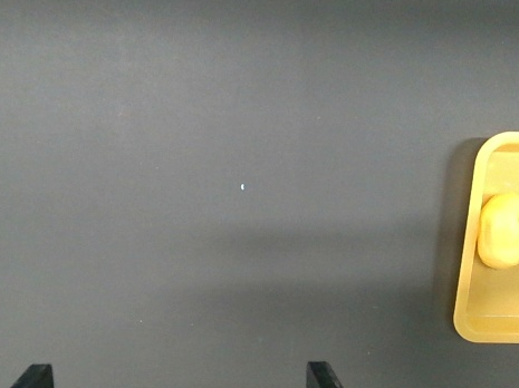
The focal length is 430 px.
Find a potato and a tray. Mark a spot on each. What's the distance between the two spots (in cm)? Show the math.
Potato: at (503, 231), depth ≈ 49.5 cm
Tray: at (468, 291), depth ≈ 54.2 cm
Gap in the image plane ≈ 7.8 cm
Depth gap = 54.2 − 49.5 = 4.7 cm
Total distance = √(gap in the image plane² + depth gap²) = √(7.8² + 4.7²) = 9.1 cm
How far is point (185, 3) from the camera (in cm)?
48.8
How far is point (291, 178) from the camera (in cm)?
52.9
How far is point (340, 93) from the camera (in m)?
0.51
